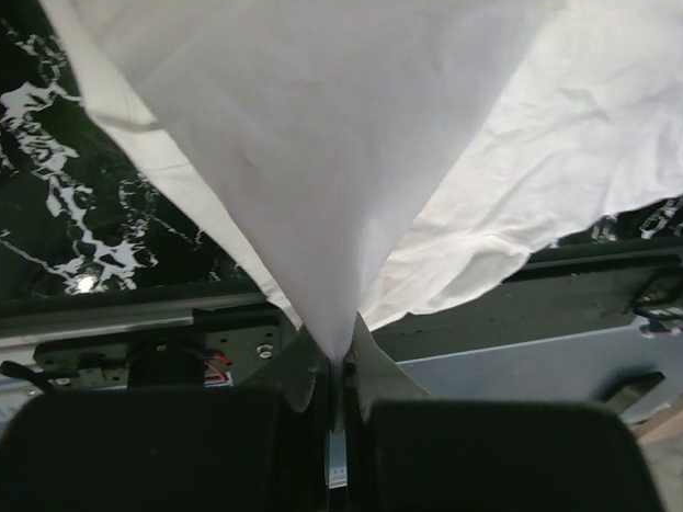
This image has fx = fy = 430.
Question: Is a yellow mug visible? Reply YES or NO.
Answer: NO

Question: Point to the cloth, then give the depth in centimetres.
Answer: [321, 156], 22.7 centimeters

